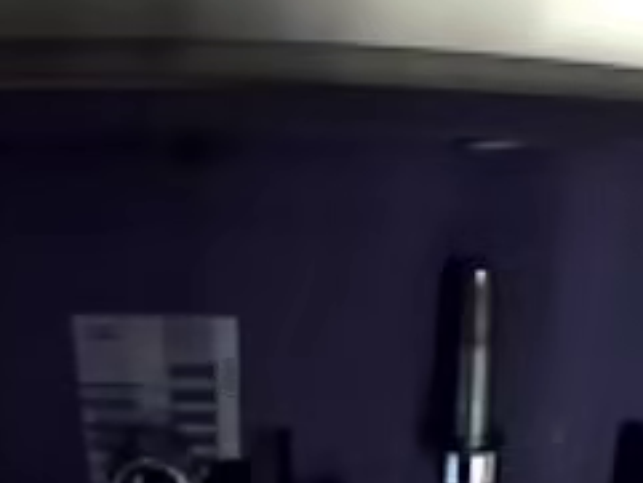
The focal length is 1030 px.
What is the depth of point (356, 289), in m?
0.214
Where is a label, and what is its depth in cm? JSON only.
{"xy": [156, 358], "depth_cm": 22.4}
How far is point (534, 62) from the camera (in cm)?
19.8
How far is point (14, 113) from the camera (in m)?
0.183
